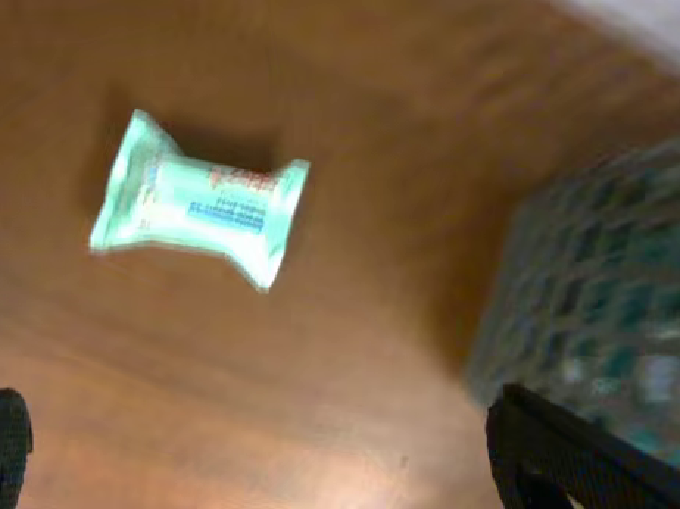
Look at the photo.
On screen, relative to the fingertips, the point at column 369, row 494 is lower.
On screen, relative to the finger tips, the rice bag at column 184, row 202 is higher.
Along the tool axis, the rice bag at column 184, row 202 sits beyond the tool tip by 22cm.
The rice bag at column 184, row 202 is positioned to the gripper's left.
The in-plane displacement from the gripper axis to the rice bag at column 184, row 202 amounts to 5cm to the left and 4cm down.
